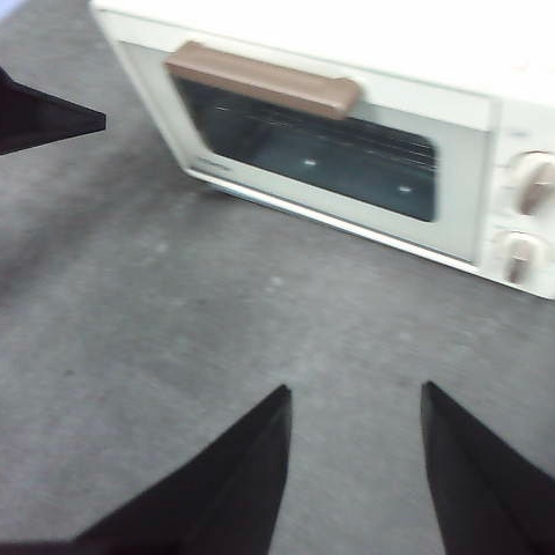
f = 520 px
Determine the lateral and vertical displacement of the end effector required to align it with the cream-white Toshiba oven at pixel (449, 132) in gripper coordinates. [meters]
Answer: right 0.057 m; up 0.039 m
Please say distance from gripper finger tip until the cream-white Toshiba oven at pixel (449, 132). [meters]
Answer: 0.230 m
